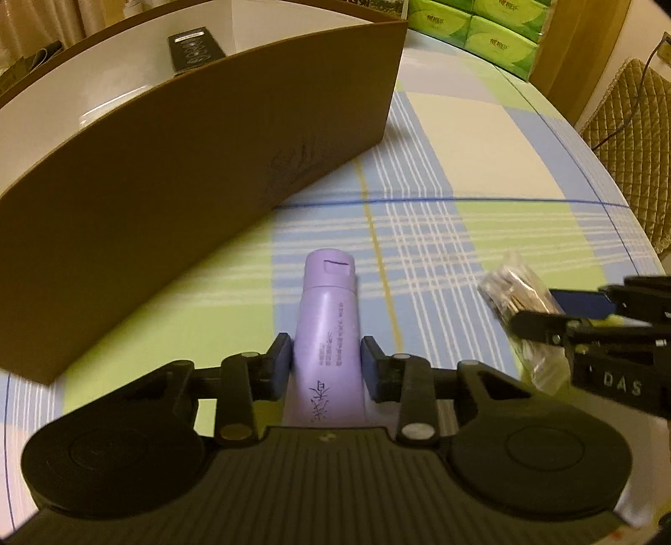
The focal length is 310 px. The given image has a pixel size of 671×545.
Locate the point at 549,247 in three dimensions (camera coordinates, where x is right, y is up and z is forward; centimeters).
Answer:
(18.3, 1.6, 21.2)

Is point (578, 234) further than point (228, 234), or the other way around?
point (578, 234)

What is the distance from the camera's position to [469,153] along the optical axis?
0.263 meters

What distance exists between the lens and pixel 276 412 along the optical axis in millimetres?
142

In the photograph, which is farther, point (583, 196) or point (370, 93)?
point (583, 196)

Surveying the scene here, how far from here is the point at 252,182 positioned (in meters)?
0.175

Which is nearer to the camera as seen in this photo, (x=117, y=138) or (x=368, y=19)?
(x=117, y=138)

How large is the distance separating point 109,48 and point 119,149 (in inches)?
9.47

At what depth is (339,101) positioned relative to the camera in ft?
0.585

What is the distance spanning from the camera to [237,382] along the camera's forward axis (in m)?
0.082

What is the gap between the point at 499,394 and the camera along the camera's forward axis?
2.98 inches

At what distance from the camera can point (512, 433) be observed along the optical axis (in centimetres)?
5.3

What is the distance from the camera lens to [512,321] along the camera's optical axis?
162 millimetres

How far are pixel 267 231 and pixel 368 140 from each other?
113mm

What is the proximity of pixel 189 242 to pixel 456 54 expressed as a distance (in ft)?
1.718

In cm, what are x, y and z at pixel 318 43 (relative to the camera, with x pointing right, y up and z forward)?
(-0.5, 11.4, 13.1)

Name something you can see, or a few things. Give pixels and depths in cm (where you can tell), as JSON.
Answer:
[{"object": "quilted chair", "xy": [632, 128]}, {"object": "black carton", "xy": [194, 48], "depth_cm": 19.8}, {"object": "purple tube", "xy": [328, 302], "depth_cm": 14.5}, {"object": "open brown cardboard box", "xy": [209, 168], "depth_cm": 14.3}]

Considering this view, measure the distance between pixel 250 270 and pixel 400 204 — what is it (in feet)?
0.381
